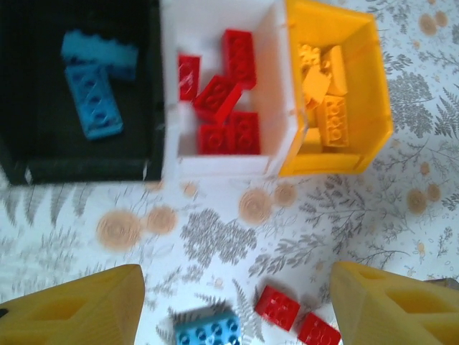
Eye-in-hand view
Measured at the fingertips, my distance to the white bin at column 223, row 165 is 183 mm.
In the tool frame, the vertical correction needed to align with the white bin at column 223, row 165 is 41 mm down.
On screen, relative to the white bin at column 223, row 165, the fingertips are lower.
